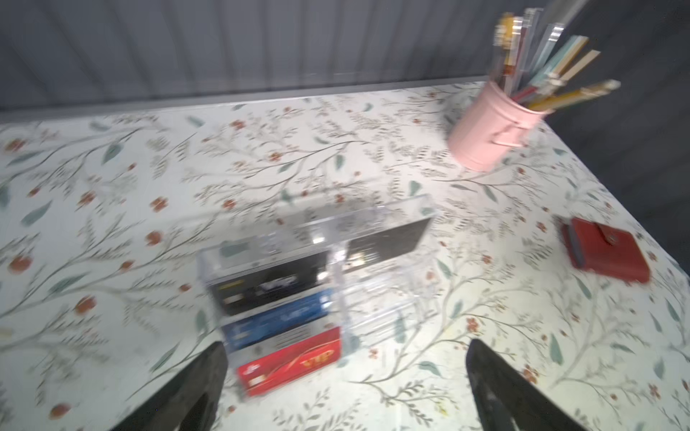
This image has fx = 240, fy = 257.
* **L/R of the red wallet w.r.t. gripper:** right
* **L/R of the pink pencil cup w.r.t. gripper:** right
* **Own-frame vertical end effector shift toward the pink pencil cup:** up
